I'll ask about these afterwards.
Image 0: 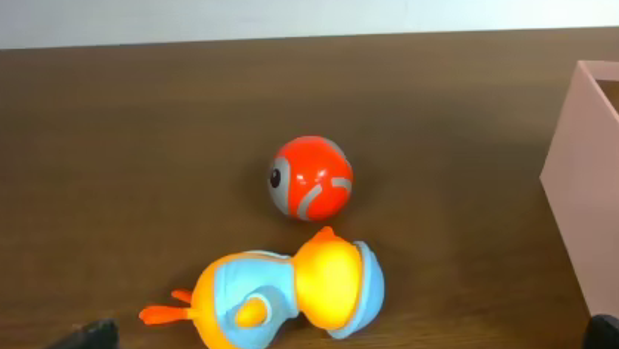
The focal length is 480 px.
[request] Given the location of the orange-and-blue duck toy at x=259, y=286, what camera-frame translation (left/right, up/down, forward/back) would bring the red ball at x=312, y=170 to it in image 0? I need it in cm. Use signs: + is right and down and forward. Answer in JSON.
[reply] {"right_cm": -1.9, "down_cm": 5.7, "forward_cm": -7.4}
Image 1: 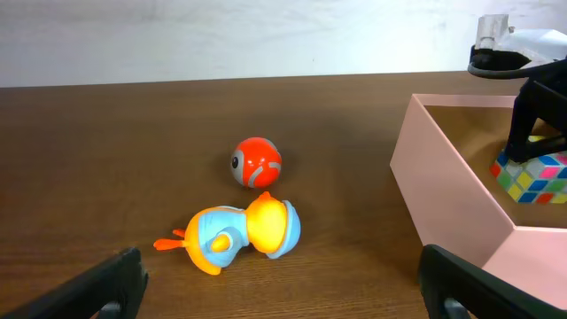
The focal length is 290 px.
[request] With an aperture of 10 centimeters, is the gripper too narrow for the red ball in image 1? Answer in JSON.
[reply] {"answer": false}
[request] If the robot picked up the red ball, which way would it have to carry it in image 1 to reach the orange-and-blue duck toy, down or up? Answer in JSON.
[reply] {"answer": "down"}
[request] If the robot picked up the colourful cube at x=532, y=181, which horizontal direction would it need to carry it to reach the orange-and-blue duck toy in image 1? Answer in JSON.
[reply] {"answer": "left"}
